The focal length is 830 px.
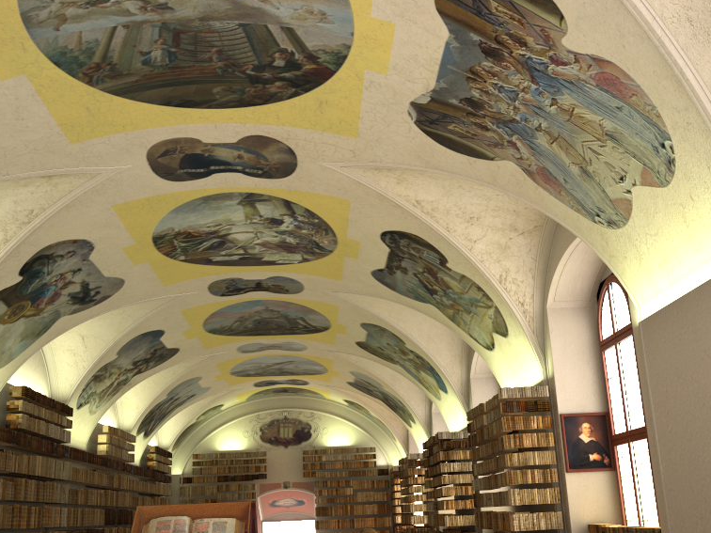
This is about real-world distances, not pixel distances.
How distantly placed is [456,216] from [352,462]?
2607cm

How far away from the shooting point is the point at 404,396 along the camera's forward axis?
98.8 feet

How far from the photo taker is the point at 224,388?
34891 millimetres

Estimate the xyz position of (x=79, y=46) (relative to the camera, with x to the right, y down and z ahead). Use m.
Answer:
(-3.35, -2.67, 10.13)

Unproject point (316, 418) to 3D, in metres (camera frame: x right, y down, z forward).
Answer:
(-1.86, 7.27, 39.80)

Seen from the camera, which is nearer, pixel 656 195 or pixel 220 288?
pixel 656 195

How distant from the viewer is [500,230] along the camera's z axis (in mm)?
14603

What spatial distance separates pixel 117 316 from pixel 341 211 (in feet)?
27.4

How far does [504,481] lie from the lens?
14.7 meters

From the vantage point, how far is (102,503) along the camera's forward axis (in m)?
24.8

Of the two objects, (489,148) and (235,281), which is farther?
(235,281)

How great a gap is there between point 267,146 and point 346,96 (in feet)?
7.61

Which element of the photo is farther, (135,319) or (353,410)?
(353,410)

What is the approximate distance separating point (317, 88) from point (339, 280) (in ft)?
30.0

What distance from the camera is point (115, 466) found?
86.6 feet

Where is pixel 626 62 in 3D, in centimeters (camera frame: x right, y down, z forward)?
(264, -198, 810)

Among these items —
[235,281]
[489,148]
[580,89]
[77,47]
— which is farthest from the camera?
[235,281]

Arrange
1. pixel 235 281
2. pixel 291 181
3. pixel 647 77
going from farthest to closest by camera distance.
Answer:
1. pixel 235 281
2. pixel 291 181
3. pixel 647 77

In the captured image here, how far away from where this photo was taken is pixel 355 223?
52.5ft

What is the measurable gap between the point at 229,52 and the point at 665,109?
5368mm

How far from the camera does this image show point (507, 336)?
53.5ft

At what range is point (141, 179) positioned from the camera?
1405 cm

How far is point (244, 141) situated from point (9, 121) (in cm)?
347
